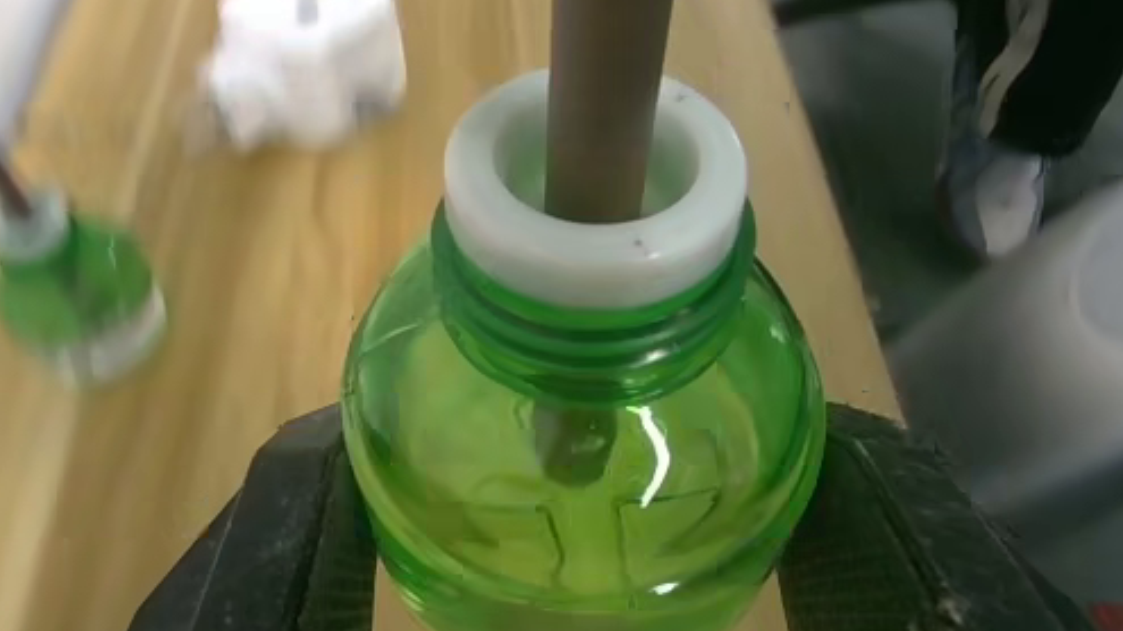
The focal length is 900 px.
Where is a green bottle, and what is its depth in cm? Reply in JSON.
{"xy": [78, 298], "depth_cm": 24.7}
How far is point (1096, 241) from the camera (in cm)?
29.6
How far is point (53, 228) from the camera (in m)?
0.239
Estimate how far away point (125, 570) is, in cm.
22.2
